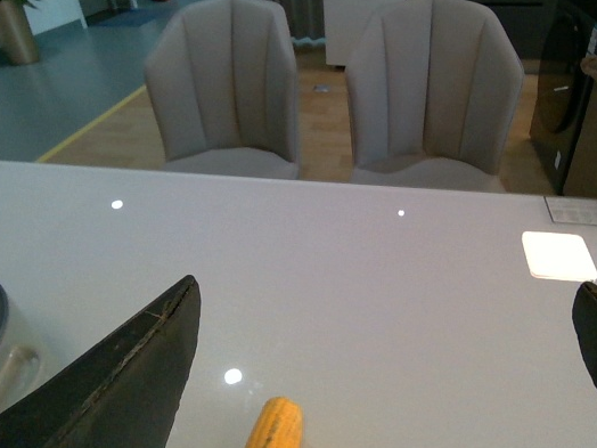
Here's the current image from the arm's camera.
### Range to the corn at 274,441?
~36.3 cm.

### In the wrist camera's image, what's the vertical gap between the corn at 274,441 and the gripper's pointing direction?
28.5 cm down.

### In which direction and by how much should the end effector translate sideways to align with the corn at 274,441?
6.9 cm left.

